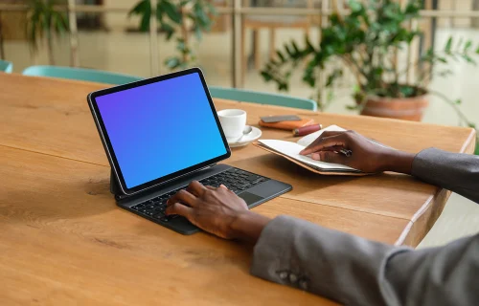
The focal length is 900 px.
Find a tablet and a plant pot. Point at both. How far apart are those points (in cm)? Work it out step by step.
Tablet: at (158, 129), depth ≈ 191.8 cm
Plant pot: at (397, 107), depth ≈ 375.5 cm
Offset across the image ≈ 84.1 cm
Depth offset = 375.5 - 191.8 = 183.7 cm
Distance = sqrt(offset across the image^2 + depth offset^2) = sqrt(84.1^2 + 183.7^2) = 202.0 cm
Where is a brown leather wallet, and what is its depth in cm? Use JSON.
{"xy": [288, 124], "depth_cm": 229.0}
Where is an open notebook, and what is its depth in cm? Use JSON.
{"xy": [305, 160], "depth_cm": 199.0}
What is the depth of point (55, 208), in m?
1.83
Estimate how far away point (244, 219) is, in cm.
167.6
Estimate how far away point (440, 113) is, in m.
4.26
